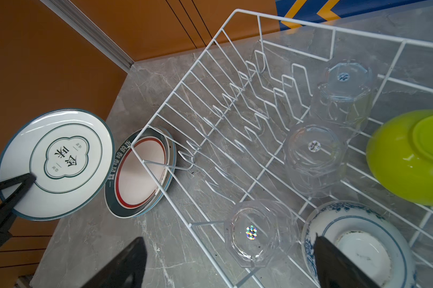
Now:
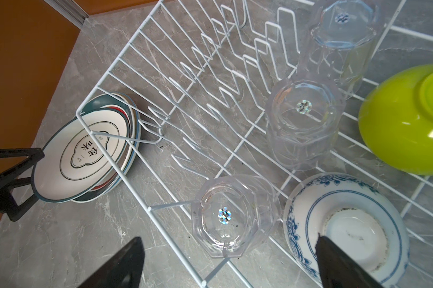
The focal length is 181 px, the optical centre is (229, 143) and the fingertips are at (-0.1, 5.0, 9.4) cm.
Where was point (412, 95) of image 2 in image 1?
[407, 137]
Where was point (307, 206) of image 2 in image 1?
[321, 228]
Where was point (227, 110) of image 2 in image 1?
[249, 142]
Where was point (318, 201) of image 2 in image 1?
[330, 225]
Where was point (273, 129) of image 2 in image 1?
[289, 163]
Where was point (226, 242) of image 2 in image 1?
[253, 255]
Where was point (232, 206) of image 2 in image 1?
[256, 227]
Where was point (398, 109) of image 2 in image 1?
[397, 147]
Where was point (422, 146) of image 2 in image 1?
[422, 179]
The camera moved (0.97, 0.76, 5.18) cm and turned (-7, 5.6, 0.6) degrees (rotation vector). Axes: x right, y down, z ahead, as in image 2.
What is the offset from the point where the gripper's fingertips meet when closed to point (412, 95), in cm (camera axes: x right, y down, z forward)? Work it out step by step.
Same point in image 1: (407, 137)
Lens distortion: small
Corrected for the turn = (407, 137) rotated by (7, -5.6, -0.6) degrees = (377, 114)
Parallax in x = 377 − 412 = -35 px
Pixels from centre = 377 − 229 = 148 px
Depth = (focal length × move right − pixels from centre × move ahead) ÷ parallax = (181 × 0.97 − 148 × 5.18) ÷ (-35) = (175.57 − 766.64) ÷ (-35) = -591.07 ÷ (-35) = 16.9 cm
Right of the camera ≈ 17.2 cm
Down from the camera ≈ -4.2 cm
From the fingertips = (right, down, depth) − fingertips = (17.2, -4.2, 16.9) − (-0.1, 5.0, 9.4) = (17.3, -9.2, 7.5) cm
Between the fingers? no
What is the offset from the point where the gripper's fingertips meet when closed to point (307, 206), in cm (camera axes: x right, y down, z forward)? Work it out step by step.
Same point in image 1: (321, 228)
Lens distortion: small
Corrected for the turn = (321, 228) rotated by (7, -5.6, -0.6) degrees = (297, 199)
Parallax in x = 297 − 307 = -10 px
Pixels from centre = 297 − 229 = 68 px
Depth = (focal length × move right − pixels from centre × move ahead) ÷ parallax = (181 × 0.97 − 68 × 5.18) ÷ (-10) = (175.57 − 352.24) ÷ (-10) = -176.67 ÷ (-10) = 17.7 cm
Right of the camera ≈ 7.6 cm
Down from the camera ≈ 5.8 cm
From the fingertips = (right, down, depth) − fingertips = (7.6, 5.8, 17.7) − (-0.1, 5.0, 9.4) = (7.7, 0.8, 8.3) cm
Between the fingers? no
